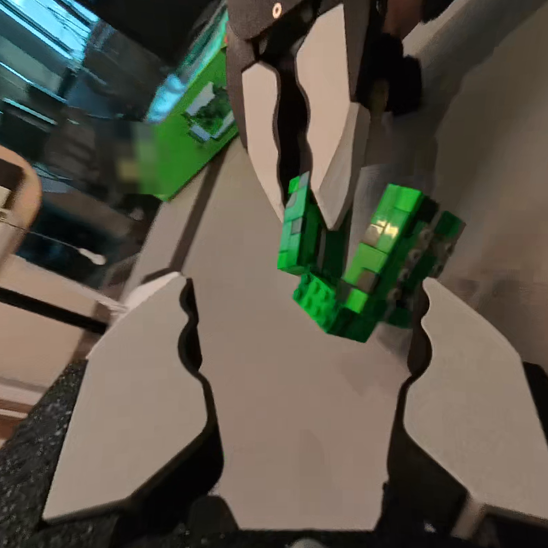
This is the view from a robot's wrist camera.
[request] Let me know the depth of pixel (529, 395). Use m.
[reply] 0.074
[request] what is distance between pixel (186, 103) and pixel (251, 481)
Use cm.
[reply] 42.8
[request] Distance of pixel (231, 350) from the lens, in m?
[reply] 0.290
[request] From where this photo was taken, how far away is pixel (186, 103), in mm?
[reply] 477
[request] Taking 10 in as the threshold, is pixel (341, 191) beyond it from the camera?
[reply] No.
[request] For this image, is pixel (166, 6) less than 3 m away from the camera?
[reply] Yes.
